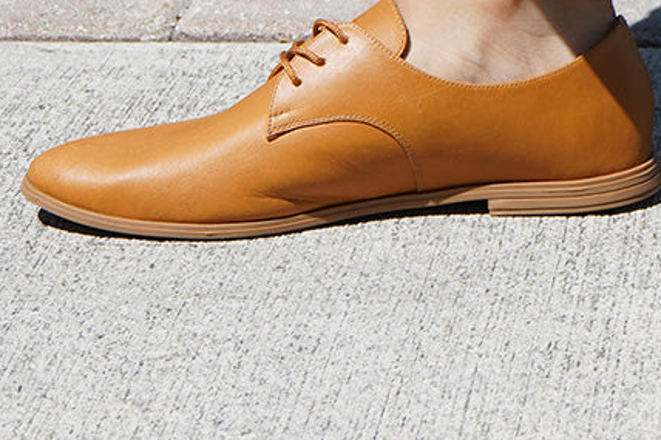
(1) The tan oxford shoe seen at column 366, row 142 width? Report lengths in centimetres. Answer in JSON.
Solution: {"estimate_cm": 8.6}
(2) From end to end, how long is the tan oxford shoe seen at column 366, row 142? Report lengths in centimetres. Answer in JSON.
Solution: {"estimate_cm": 27.7}
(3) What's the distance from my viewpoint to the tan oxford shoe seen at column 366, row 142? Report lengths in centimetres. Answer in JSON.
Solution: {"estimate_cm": 97.3}
